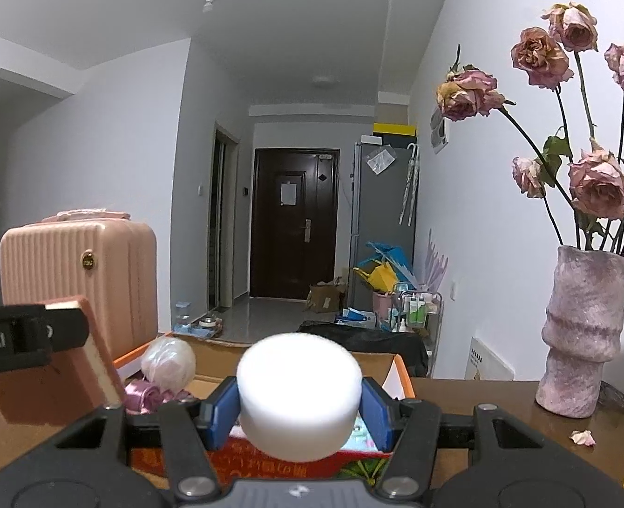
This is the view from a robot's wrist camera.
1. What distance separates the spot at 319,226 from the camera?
About 4.769 meters from the camera.
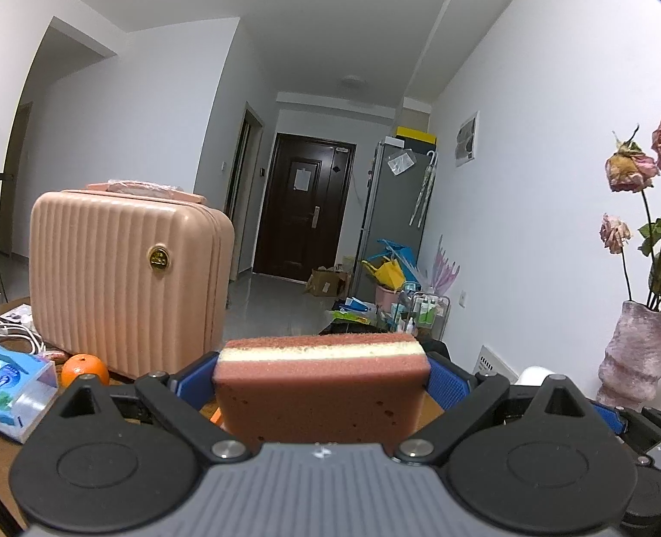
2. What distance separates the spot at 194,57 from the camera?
About 2.206 meters from the camera.
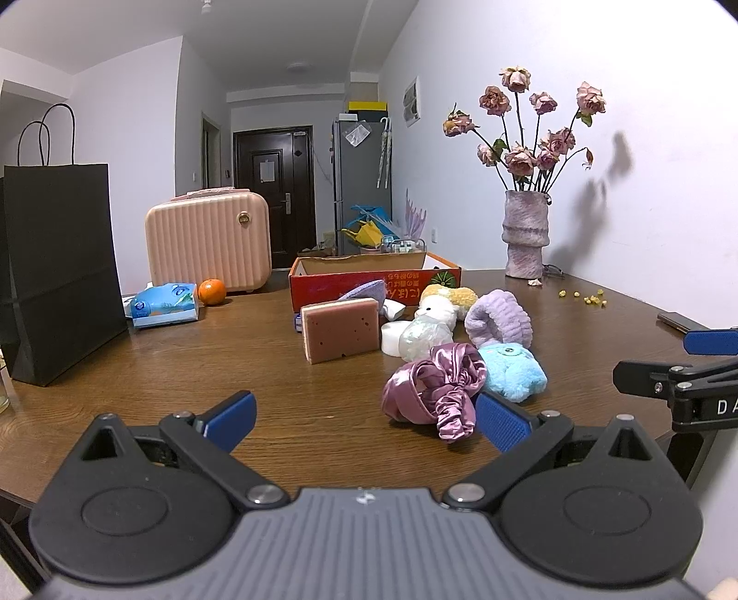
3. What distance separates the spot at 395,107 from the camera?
About 2.801 meters from the camera.
